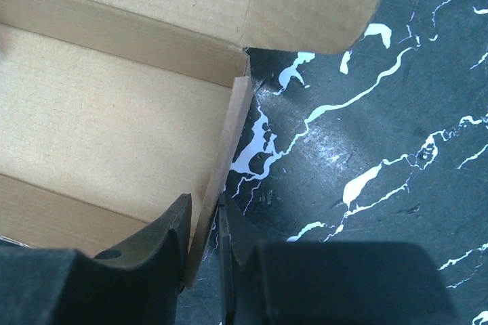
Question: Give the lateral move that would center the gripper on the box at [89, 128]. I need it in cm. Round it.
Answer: left 7

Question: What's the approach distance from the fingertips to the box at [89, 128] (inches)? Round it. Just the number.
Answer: 2

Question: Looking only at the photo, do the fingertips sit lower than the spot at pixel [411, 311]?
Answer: no

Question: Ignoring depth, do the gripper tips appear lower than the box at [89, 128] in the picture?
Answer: yes

